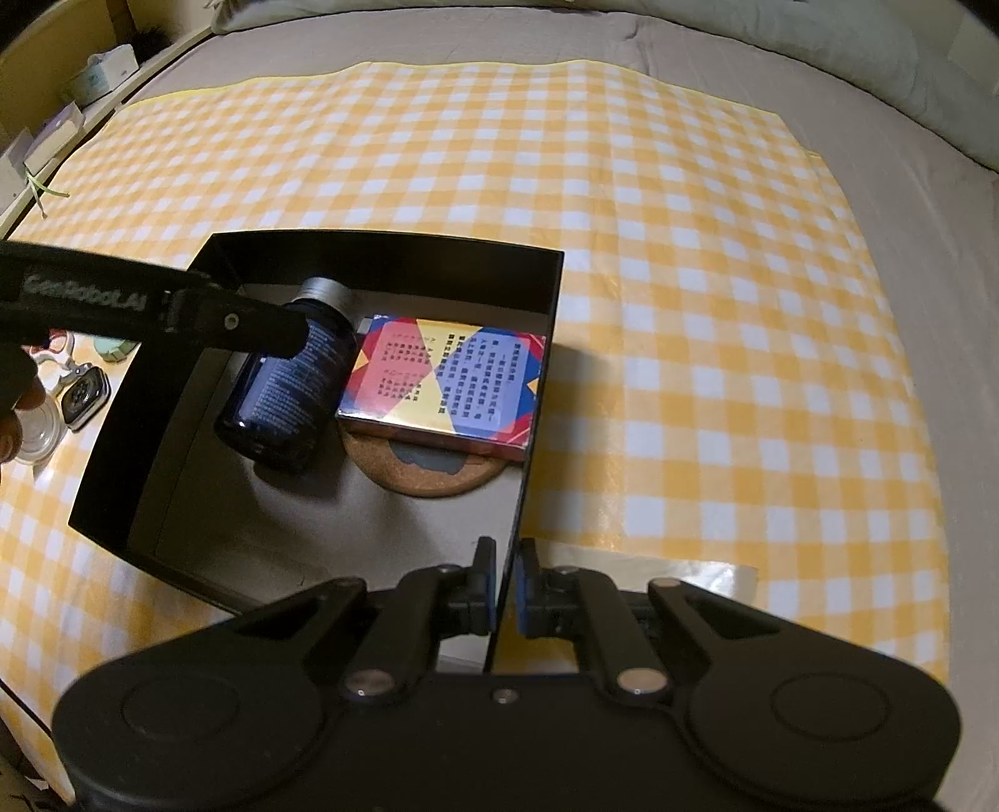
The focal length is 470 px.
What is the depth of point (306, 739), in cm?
4.1
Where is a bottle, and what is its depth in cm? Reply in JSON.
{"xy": [288, 386], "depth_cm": 19.0}
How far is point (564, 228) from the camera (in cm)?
29.5
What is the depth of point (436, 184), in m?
0.319
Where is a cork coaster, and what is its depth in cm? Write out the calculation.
Position in the image: (431, 478)
Edge pixels: (348, 455), (484, 483)
Apparent size = √((484 − 348)² + (483 − 455)²) = 139 px
True size ≈ 6.8 cm
Distance from the camera = focal length × true size ÷ apparent size = 470 × 6.8 ÷ 139 = 23.0 cm
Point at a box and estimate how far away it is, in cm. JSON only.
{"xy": [386, 242], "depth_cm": 21.1}
